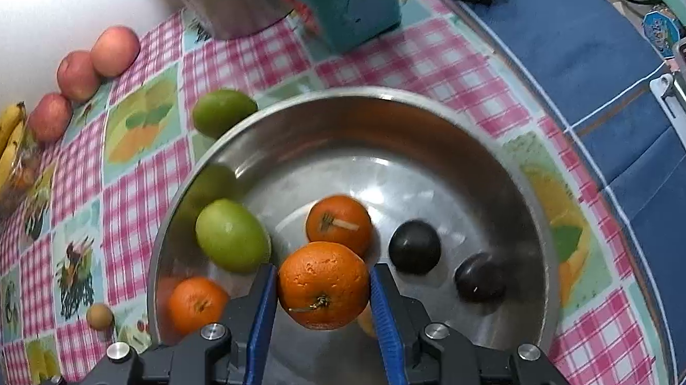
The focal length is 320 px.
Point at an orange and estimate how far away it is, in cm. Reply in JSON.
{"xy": [322, 280], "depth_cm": 11.4}
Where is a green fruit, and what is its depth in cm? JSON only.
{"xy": [231, 236], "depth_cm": 17.4}
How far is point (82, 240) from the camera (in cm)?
26.7
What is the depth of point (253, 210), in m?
0.214
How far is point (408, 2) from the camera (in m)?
0.249
